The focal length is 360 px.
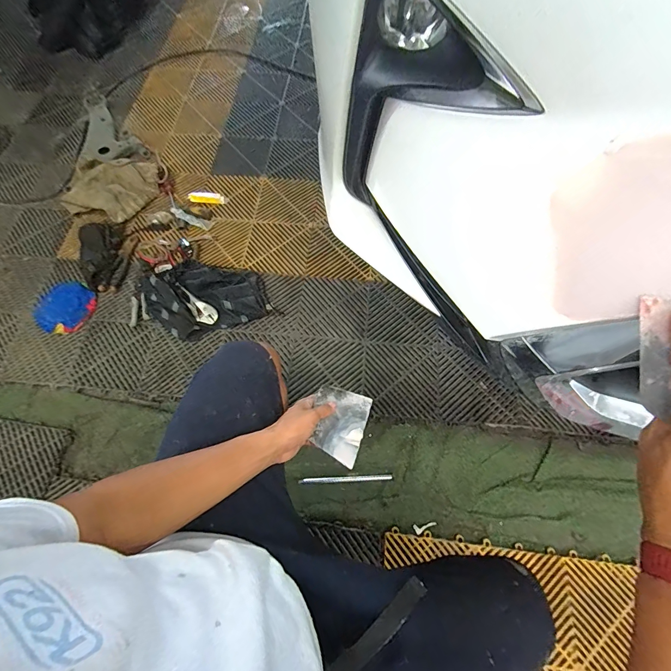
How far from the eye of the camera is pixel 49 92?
53.94 inches

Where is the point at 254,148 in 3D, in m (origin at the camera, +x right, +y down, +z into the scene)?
(-0.299, -0.692, 1.333)

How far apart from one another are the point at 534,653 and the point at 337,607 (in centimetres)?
26.0

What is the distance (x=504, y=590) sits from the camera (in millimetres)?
501

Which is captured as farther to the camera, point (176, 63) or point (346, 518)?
point (176, 63)

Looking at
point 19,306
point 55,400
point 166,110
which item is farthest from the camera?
point 166,110

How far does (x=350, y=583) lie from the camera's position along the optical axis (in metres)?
0.481

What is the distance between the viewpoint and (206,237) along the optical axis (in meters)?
1.132

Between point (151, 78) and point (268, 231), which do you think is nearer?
point (268, 231)

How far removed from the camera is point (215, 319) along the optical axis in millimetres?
1004

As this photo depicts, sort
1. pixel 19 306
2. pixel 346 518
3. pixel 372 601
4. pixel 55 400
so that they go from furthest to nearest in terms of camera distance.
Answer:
pixel 19 306, pixel 55 400, pixel 346 518, pixel 372 601

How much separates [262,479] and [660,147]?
1.966 ft

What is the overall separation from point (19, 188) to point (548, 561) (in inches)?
74.83

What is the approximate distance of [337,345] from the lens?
0.991 m

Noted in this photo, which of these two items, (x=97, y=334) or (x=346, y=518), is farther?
(x=97, y=334)

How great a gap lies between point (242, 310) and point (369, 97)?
706 mm

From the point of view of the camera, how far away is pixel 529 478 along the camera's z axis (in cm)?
86.9

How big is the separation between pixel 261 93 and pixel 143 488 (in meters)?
1.654

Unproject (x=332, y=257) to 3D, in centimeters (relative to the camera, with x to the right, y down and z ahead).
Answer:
(-0.9, -24.1, 111.2)

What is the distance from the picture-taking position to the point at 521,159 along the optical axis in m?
0.520

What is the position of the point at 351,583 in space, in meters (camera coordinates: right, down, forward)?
(0.021, 0.330, 0.481)

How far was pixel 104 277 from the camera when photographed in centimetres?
107.6

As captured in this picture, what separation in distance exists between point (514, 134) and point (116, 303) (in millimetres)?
1046
